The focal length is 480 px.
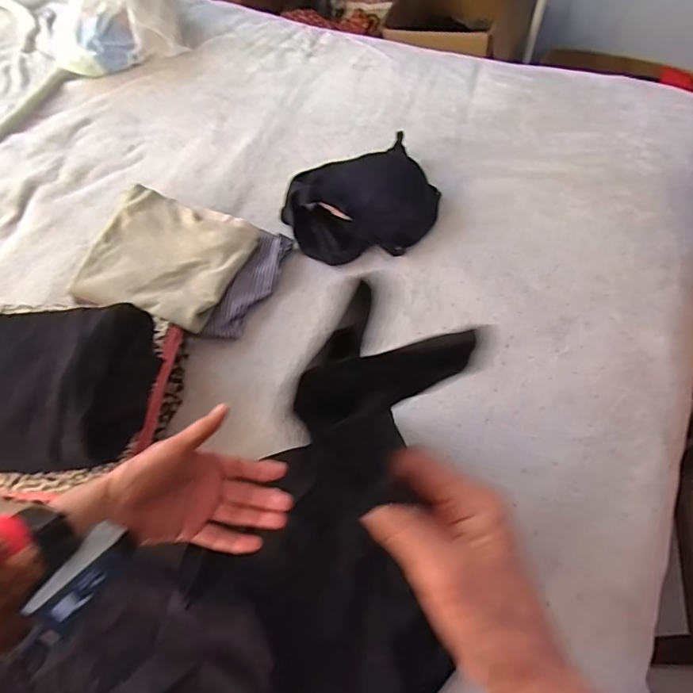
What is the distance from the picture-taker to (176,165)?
75.3 cm

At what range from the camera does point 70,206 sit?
711 millimetres

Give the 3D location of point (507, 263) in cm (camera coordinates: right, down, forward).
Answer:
(21.3, -11.0, 63.8)

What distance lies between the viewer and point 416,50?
0.88m

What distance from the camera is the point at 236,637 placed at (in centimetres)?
41.8

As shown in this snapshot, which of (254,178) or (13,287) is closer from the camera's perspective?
(13,287)

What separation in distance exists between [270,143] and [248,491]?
564mm

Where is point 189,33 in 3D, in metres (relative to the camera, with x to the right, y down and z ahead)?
(-0.294, -0.585, 0.900)

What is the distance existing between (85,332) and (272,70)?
2.117 ft

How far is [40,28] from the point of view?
0.90 meters

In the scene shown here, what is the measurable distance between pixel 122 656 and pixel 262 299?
387 mm

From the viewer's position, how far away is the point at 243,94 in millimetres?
839

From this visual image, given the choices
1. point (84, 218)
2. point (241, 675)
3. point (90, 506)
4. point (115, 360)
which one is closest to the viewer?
point (90, 506)

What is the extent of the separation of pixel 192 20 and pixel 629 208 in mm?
849

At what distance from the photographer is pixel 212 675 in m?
0.40

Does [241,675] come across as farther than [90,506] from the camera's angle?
Yes

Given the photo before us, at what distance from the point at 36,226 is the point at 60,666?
1.863 feet

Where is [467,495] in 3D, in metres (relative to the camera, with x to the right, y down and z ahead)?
(0.062, 0.076, 0.248)

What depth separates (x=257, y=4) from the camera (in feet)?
4.25

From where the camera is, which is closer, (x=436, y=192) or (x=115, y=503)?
(x=115, y=503)

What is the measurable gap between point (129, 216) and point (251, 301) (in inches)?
7.70

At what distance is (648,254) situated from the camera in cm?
62.9

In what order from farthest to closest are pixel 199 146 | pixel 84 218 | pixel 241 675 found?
pixel 199 146, pixel 84 218, pixel 241 675
